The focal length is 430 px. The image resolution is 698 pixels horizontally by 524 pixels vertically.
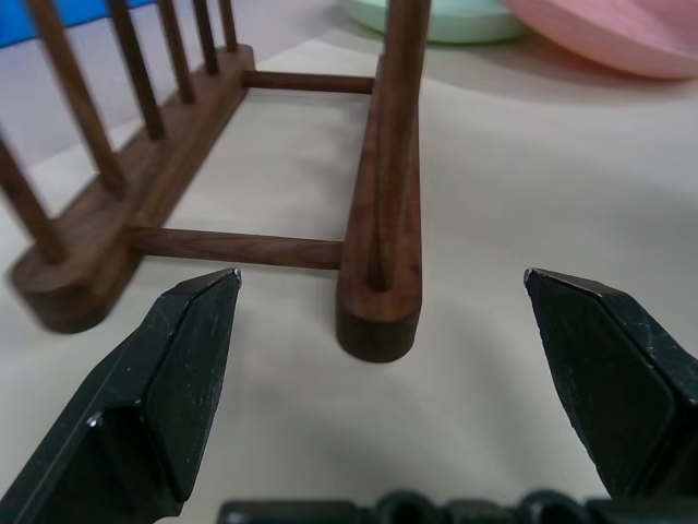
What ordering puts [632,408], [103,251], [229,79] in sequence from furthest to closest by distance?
[229,79] → [103,251] → [632,408]

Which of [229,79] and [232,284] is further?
[229,79]

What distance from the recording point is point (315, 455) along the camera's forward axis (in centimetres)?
9.9

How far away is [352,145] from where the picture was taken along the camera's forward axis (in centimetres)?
20.7

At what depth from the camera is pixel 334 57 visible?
298 millimetres

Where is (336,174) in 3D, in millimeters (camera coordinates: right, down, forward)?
(-5, -39, 188)

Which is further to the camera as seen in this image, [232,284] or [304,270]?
[304,270]

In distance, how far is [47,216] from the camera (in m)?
0.121

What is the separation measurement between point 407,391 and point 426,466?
20 millimetres

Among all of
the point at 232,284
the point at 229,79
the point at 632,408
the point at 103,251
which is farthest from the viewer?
the point at 229,79

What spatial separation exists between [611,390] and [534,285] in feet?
0.110

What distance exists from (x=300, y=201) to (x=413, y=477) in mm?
110

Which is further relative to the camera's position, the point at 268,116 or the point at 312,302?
the point at 268,116

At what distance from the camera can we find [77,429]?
5.6 centimetres

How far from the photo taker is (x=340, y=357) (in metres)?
0.120

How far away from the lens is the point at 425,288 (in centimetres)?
13.7

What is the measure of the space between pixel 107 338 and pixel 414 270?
0.090m

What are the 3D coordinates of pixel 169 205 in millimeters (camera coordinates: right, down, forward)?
(-68, -23, 165)

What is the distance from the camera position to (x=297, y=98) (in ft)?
0.809

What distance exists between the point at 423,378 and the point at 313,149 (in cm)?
12.9

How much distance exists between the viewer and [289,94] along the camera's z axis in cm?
25.0

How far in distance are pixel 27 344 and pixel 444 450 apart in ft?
0.382

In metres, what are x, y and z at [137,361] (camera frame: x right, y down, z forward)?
(-0.031, 0.015, 0.065)
